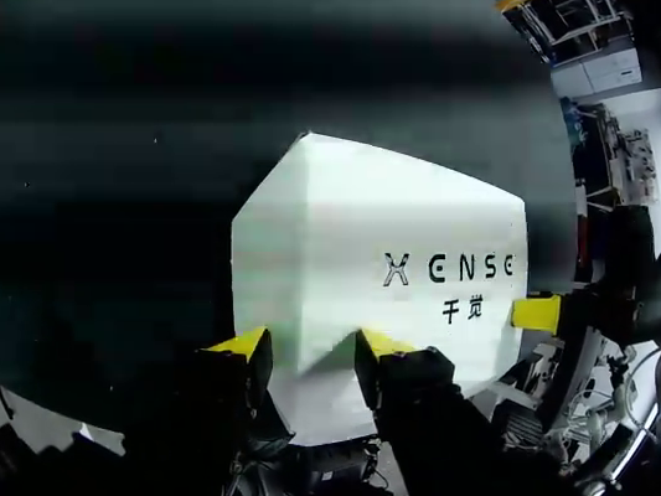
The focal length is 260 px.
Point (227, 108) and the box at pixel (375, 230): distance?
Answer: 4.1 inches
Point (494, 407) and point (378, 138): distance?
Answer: 68.0 inches
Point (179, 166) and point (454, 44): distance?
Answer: 12.2 inches
